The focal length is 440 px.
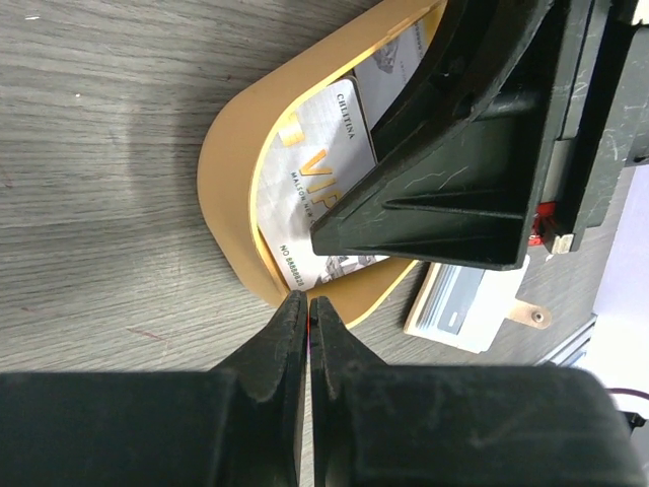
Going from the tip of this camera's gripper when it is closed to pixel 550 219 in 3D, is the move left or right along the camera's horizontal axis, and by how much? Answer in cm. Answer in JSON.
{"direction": "right", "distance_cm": 8.7}

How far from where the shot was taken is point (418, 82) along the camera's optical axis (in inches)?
6.72

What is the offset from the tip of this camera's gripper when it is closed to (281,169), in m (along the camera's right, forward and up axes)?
(-0.010, 0.015, 0.046)

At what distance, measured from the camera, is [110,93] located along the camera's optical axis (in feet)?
0.45

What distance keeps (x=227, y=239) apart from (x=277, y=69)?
2.62 inches

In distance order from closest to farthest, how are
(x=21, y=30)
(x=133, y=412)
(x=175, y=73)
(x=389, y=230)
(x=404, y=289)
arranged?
(x=133, y=412) → (x=21, y=30) → (x=175, y=73) → (x=389, y=230) → (x=404, y=289)

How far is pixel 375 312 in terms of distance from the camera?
27.8cm

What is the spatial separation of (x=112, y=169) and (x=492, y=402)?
0.14 metres

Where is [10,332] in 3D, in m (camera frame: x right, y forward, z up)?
(-0.100, 0.135, -0.028)

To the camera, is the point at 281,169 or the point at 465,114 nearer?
the point at 465,114

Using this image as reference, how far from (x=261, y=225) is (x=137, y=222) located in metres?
0.04

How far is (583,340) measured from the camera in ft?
2.40

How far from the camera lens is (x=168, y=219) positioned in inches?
6.39

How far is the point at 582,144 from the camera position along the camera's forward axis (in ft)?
0.45

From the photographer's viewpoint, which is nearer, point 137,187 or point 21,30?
point 21,30

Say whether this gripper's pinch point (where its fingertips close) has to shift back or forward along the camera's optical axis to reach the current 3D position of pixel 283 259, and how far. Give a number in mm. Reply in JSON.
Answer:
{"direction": "forward", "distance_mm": 34}

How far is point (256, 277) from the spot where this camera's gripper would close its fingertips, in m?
0.03

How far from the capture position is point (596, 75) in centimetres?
12.8

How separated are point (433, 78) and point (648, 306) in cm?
72.6

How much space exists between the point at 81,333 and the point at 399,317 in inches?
7.95

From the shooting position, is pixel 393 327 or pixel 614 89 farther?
pixel 393 327

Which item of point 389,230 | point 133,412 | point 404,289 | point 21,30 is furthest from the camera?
point 404,289

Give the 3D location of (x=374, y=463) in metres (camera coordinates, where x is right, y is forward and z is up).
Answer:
(0.003, 0.030, -0.015)

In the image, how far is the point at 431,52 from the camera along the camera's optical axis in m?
0.17

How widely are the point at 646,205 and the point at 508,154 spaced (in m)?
0.67

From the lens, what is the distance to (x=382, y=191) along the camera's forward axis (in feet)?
0.52

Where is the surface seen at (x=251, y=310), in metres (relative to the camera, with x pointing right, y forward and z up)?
(-0.034, 0.204, -0.032)
